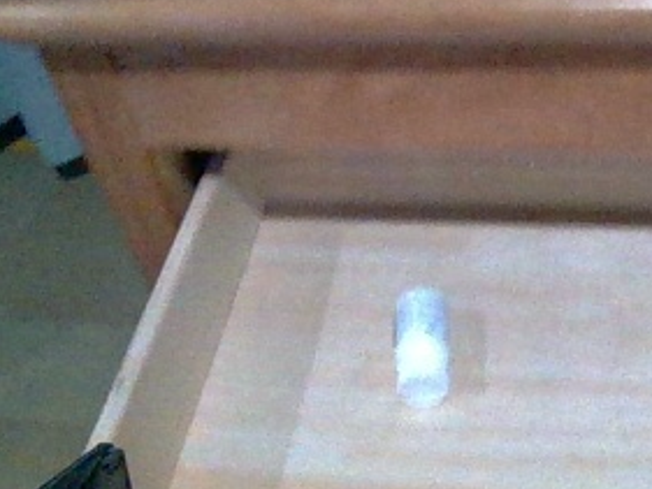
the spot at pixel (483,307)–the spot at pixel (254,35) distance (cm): 21.0
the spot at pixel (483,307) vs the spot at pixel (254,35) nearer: spot at pixel (254,35)
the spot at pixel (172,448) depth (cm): 48.4
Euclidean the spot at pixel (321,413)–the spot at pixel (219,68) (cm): 18.8
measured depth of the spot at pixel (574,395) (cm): 47.7
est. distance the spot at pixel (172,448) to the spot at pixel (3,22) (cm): 22.0
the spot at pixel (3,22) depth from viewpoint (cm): 43.7
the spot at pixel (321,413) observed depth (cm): 49.8
